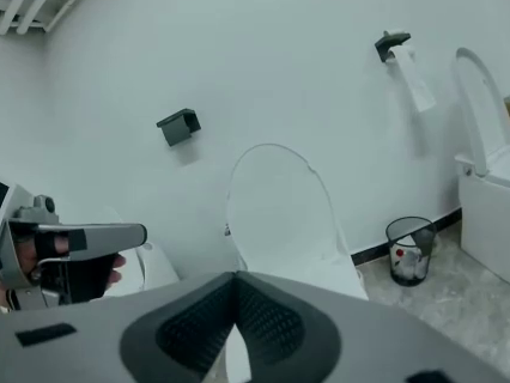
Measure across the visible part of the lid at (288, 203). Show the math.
Actual size ≈ 33.6 cm
Edges: (228, 216), (328, 195)
Size in pixels = √((328 − 228)² + (216 − 195)²) = 102 px
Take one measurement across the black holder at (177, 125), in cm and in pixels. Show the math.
Actual size ≈ 18.2 cm
Edges: (164, 135), (197, 117)
Size in pixels = √((197 − 164)² + (135 − 117)²) = 38 px
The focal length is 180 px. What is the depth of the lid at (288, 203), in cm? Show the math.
Distance = focal length × actual size ÷ size in pixels = 180 × 33.6 ÷ 102 = 59.3 cm
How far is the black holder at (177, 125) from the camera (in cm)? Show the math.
Distance = focal length × actual size ÷ size in pixels = 180 × 18.2 ÷ 38 = 86.2 cm
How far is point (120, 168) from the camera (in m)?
1.03
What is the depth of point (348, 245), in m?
0.85
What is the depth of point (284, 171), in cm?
56.8
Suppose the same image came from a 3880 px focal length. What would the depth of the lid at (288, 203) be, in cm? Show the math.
Distance = focal length × actual size ÷ size in pixels = 3880 × 33.6 ÷ 102 = 1278.1 cm
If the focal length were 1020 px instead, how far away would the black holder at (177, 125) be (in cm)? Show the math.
Distance = focal length × actual size ÷ size in pixels = 1020 × 18.2 ÷ 38 = 488.5 cm
